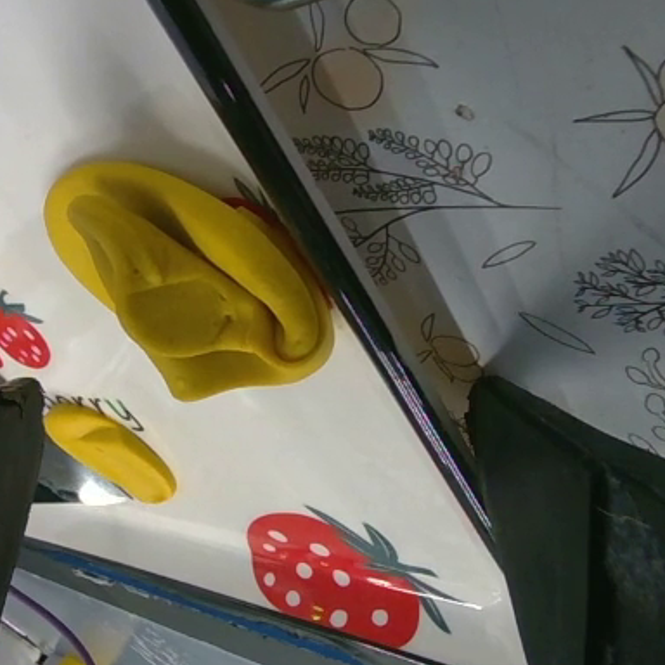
The dough: how wide (cm)?

About 3.2 cm.

What is the longest dimension of the dough (cm)?

About 5.6 cm.

Say the depth of the dough. I need it in cm.

About 13.5 cm.

